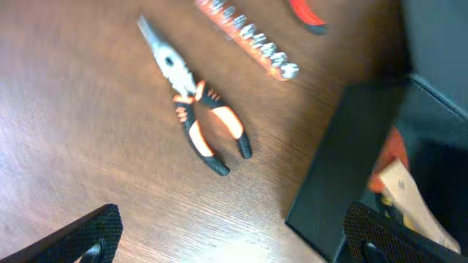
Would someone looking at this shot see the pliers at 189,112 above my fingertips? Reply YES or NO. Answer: YES
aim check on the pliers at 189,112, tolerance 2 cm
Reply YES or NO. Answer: NO
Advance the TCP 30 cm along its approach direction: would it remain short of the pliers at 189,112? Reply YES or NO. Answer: NO
